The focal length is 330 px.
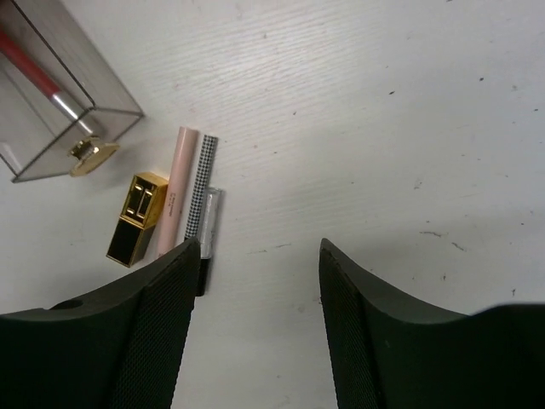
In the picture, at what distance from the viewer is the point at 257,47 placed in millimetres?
243

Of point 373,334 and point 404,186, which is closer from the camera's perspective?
point 373,334

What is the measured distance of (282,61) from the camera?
0.24 m

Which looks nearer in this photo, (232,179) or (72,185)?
(232,179)

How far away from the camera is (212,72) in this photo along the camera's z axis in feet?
0.82

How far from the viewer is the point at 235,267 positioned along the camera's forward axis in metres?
0.28

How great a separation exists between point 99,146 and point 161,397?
0.19 m

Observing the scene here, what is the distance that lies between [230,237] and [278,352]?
10.8 cm

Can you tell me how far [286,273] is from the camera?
27.1cm

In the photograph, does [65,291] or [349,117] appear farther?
[65,291]

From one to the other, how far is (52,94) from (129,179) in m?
0.09

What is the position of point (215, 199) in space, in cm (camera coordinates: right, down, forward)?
(-4.6, -0.8, 26.5)

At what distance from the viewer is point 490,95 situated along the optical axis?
227 mm

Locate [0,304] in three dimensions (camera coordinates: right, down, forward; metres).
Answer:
(-0.264, 0.092, 0.319)

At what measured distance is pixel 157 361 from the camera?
0.314 ft

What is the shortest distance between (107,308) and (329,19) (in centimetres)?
23.6

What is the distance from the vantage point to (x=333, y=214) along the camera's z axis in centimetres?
25.7

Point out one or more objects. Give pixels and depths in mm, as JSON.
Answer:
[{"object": "gold knob", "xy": [89, 153], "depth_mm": 229}, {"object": "pink-red stick", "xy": [28, 69], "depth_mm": 254}]
